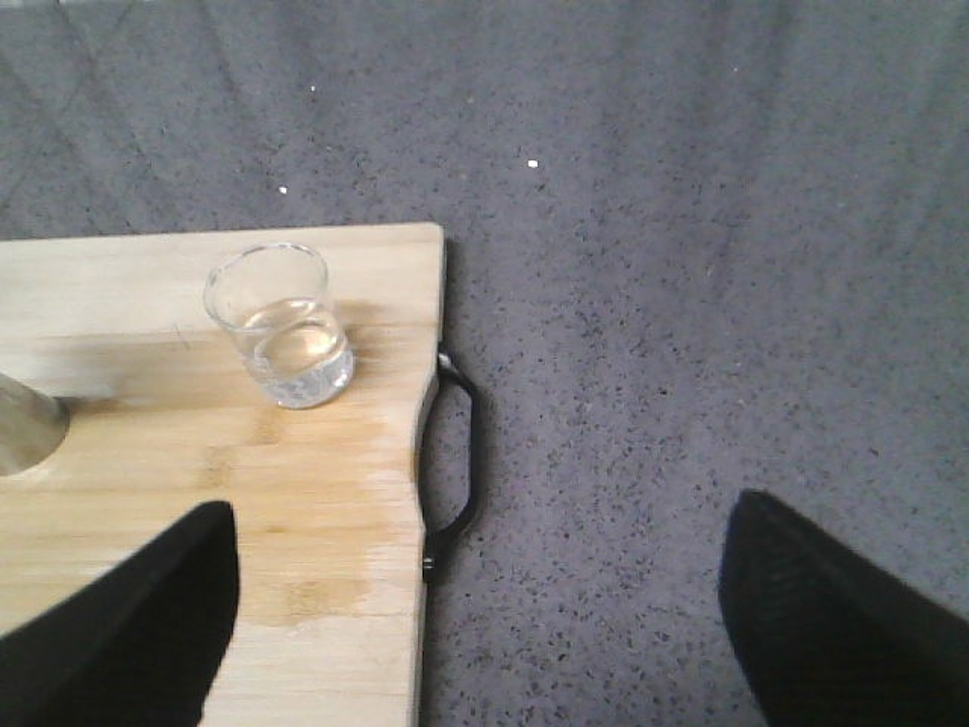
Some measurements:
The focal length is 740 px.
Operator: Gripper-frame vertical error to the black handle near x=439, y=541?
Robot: 10.2 centimetres down
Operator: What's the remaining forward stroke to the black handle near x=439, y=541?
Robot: 14.7 centimetres
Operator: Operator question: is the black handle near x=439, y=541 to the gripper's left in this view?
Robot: yes
